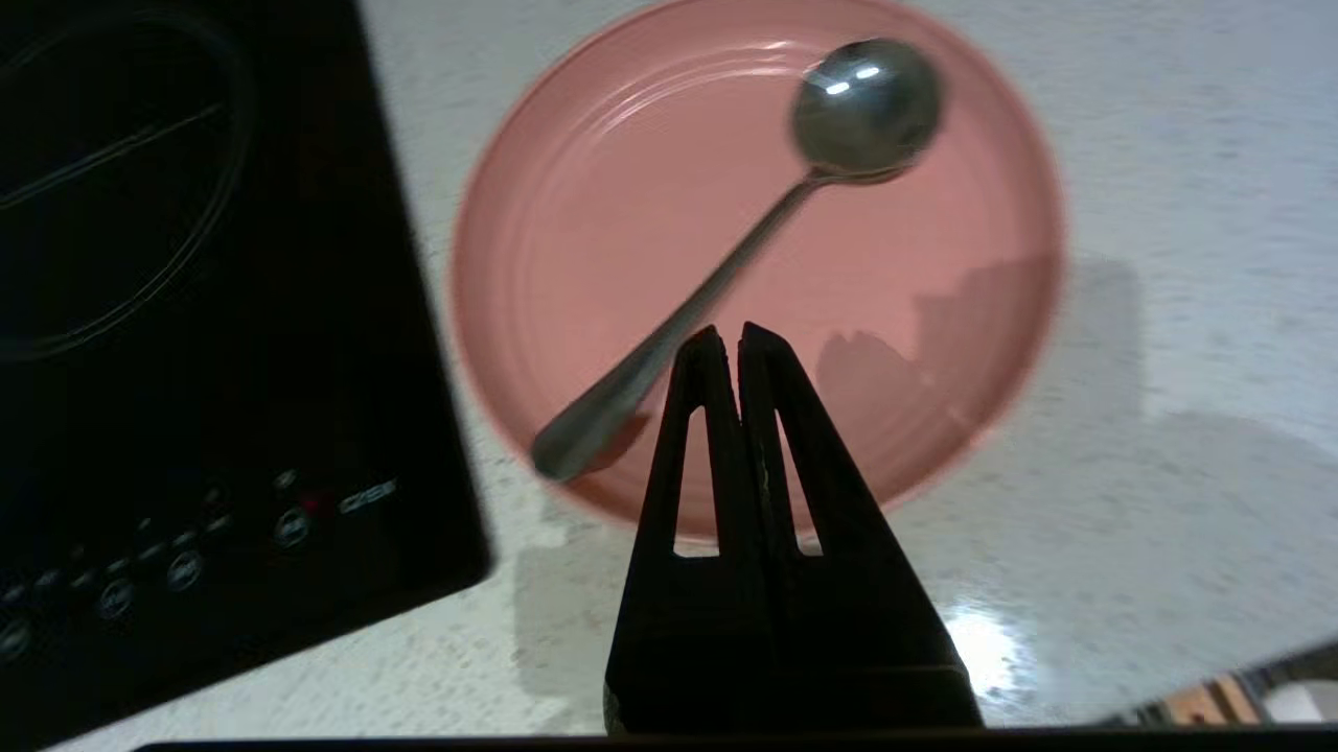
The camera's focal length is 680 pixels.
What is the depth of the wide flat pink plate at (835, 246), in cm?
23.1
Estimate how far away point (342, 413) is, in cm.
25.3
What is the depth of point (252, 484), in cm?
25.0
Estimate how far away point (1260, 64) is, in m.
0.23
